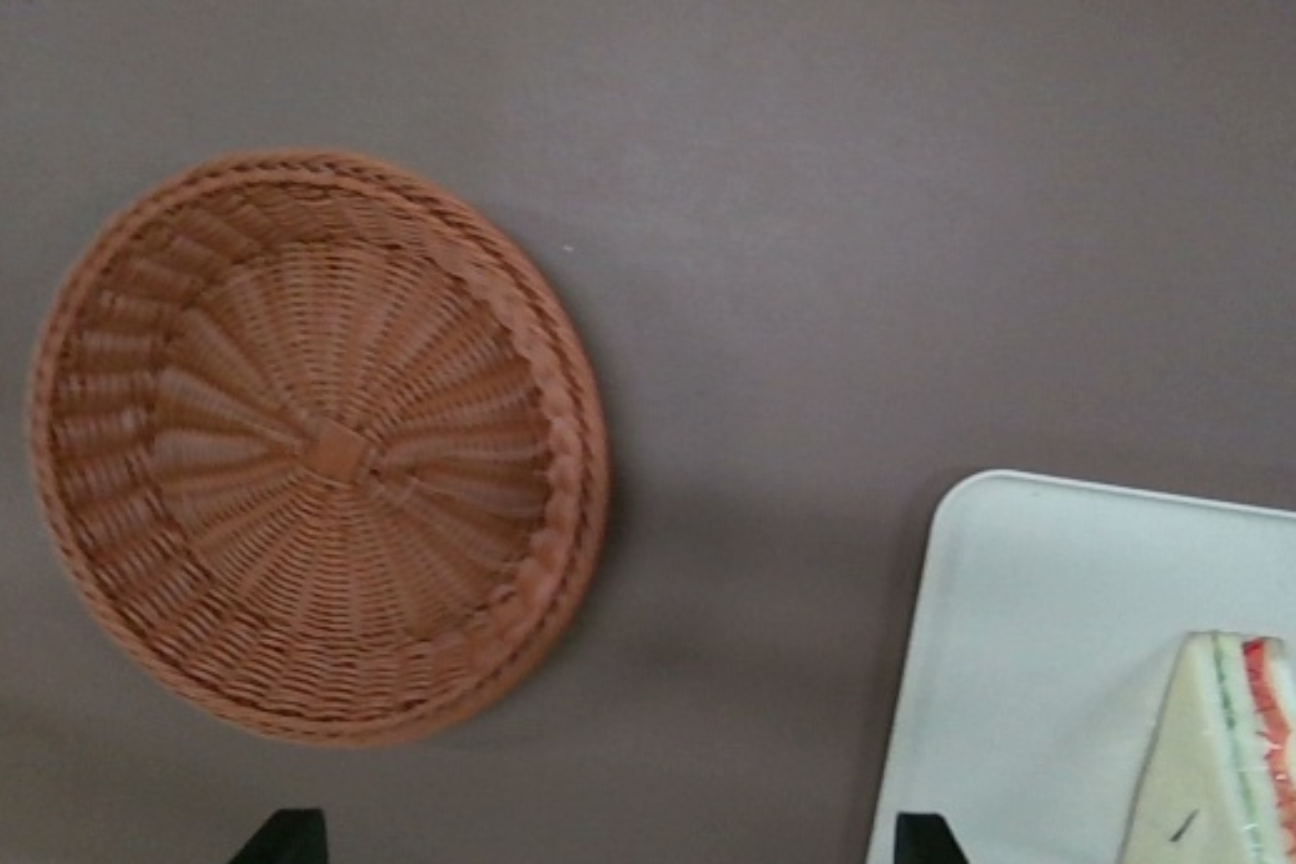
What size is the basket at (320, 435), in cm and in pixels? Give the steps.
Actual size ≈ 28.9 cm
Edges: (319, 153), (319, 742)
Apparent size = 742 - 153 = 589 px
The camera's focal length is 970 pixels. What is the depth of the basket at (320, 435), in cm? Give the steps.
Depth = focal length * actual size / apparent size = 970 * 28.9 / 589 = 47.6 cm
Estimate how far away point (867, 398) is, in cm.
50.0
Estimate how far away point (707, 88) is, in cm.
47.6
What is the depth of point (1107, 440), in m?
0.496
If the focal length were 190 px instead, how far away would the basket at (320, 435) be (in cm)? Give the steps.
Depth = focal length * actual size / apparent size = 190 * 28.9 / 589 = 9.3 cm
